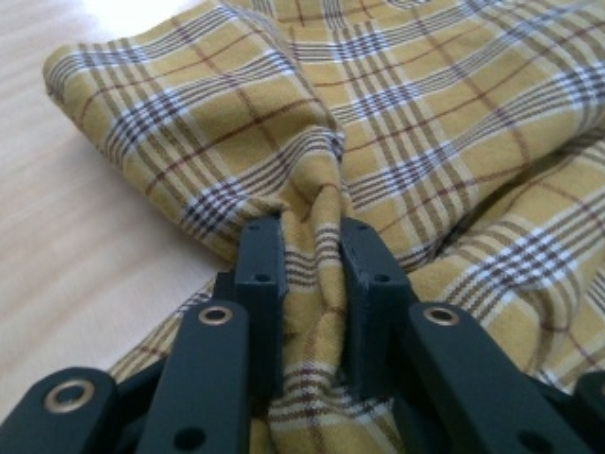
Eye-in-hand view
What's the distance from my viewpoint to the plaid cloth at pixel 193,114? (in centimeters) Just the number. 10.3
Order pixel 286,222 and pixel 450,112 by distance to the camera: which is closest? pixel 286,222
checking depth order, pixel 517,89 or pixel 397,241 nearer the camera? pixel 397,241
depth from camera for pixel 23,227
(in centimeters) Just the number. 12.5
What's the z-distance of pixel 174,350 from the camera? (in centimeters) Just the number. 6.1
